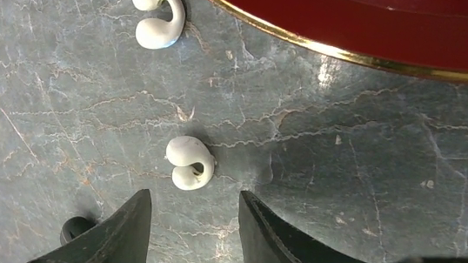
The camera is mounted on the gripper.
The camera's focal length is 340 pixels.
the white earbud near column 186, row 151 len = 0.027 m
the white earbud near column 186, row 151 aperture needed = 0.018 m
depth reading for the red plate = 0.092 m
